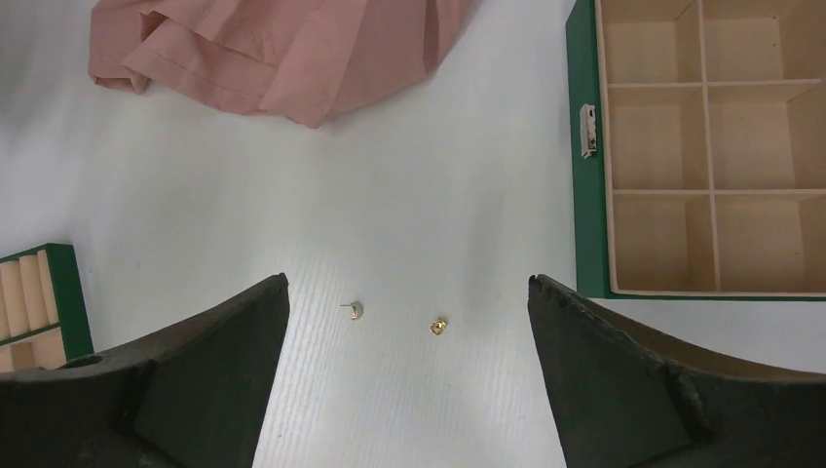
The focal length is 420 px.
(1) Need the left-right offset of the tiny gold stud earring at [354, 304] wrt the fingertips. Answer in cm. Just the number. Positive means right.
Solution: -4.3
(2) The small gold stud at [439, 324], left of the hand or right of it?
Solution: right
(3) Quick check: fingertips to the small gold stud at [439, 324], along the approach axis, how far? Answer in cm. Just the number.
Solution: 7.2
